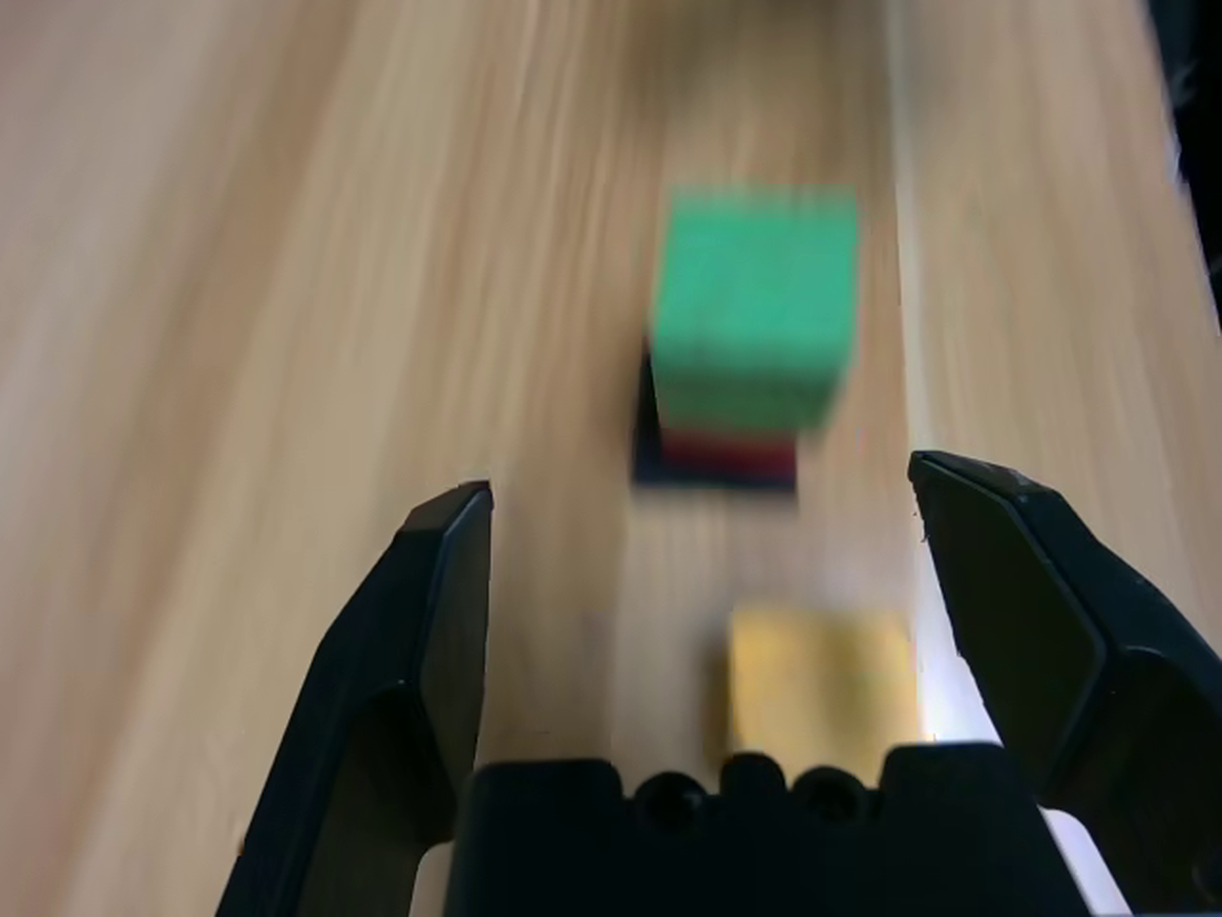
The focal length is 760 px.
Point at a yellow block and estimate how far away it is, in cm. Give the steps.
Position in the image: (821, 688)
Endpoints: (725, 688), (918, 696)
Size in the image = √((918 − 725)² + (696 − 688)²) = 193 px
True size ≈ 4.1 cm
Depth = focal length × true size ÷ size in the image = 760 × 4.1 ÷ 193 = 16.1 cm
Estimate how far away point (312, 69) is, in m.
0.30
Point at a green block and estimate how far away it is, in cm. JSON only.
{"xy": [751, 306], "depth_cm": 16.0}
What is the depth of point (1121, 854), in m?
0.08
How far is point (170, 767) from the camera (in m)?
0.20
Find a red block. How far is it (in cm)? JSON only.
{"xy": [728, 453], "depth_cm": 22.6}
